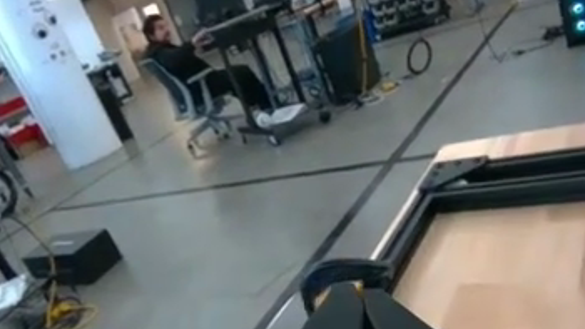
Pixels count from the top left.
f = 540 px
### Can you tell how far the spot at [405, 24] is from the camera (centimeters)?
approx. 573.4cm

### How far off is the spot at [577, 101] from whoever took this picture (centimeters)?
approx. 284.6cm

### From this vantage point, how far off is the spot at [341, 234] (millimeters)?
approx. 2478mm

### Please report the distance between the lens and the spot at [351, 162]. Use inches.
approx. 128.4in

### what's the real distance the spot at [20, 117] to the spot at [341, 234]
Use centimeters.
approx. 485.3cm

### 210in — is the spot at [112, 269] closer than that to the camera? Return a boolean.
true

